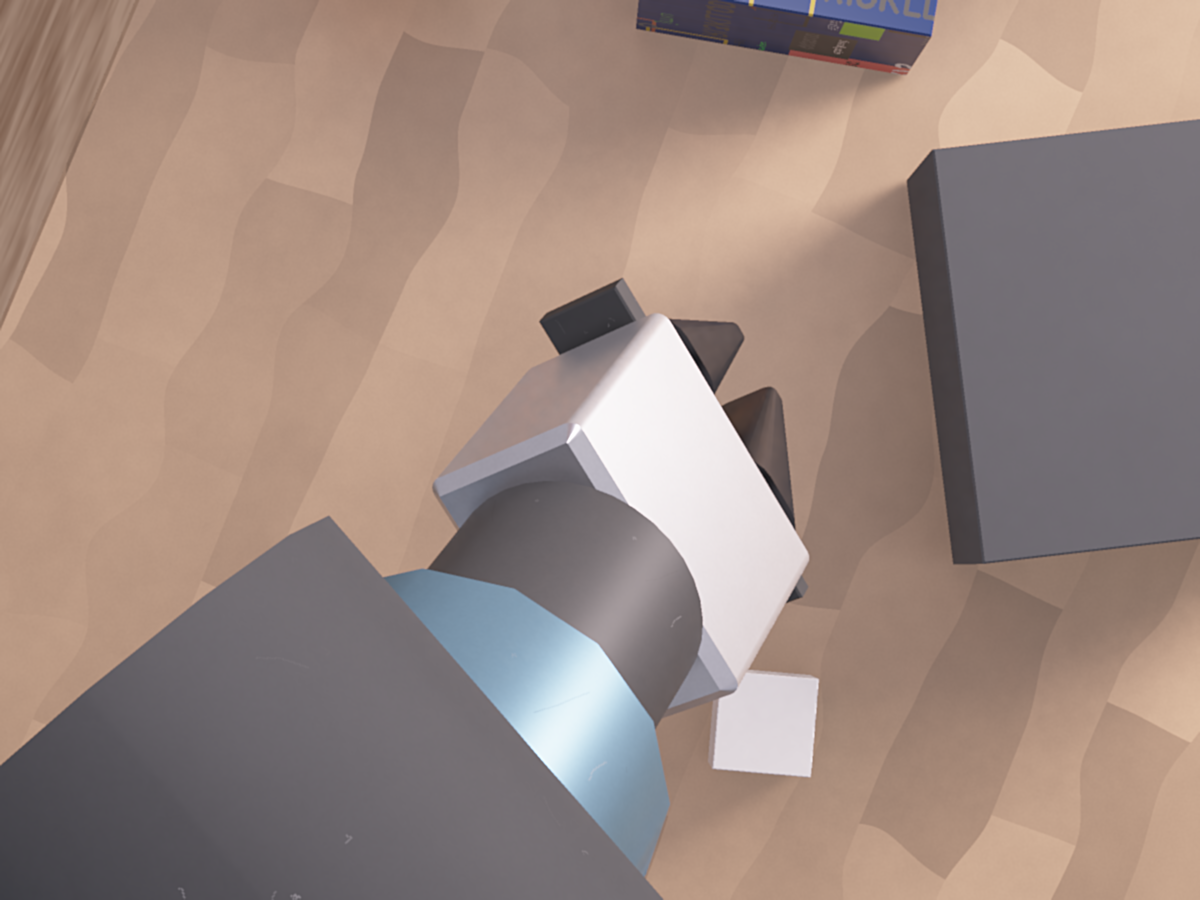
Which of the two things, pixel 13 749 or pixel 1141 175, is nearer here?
pixel 1141 175

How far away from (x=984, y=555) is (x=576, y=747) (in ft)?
1.551

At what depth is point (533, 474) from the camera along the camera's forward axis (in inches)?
21.59

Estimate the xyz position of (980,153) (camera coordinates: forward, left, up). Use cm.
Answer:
(92.2, -13.7, 10.6)

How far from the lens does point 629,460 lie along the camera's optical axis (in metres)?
0.553

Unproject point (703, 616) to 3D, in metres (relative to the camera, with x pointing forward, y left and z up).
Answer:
(0.556, -0.022, -0.036)

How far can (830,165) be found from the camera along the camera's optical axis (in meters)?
0.997

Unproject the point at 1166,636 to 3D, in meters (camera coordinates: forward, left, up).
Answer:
(0.990, -0.218, -0.072)

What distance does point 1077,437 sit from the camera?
0.918m

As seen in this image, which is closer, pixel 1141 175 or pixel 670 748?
pixel 1141 175

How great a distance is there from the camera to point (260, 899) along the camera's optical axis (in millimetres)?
397

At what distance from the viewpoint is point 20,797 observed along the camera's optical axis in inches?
15.64

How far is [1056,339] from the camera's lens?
3.016 ft

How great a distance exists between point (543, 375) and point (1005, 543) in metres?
0.362

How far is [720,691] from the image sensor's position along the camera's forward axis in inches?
21.98

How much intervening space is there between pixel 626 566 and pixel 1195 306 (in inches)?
17.83

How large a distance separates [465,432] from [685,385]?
41.3 cm

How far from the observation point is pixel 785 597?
589 millimetres

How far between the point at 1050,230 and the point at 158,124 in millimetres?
344

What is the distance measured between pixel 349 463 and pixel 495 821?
1.899 feet
